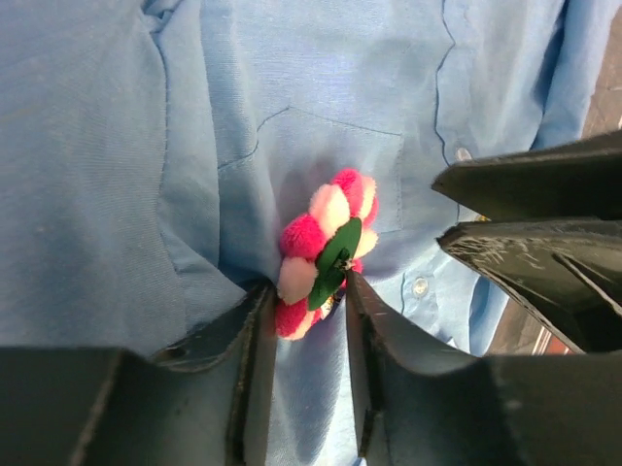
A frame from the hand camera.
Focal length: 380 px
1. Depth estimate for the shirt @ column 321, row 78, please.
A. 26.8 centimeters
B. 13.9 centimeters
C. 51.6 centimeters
B. 13.9 centimeters
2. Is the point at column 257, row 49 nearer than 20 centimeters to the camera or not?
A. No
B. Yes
B. Yes
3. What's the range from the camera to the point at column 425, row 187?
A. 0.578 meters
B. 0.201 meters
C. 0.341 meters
B. 0.201 meters
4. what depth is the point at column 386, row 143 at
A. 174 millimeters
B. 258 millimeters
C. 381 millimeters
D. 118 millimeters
A. 174 millimeters
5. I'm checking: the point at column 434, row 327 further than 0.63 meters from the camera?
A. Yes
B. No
B. No
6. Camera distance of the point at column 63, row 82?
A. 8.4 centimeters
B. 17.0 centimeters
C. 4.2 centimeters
A. 8.4 centimeters
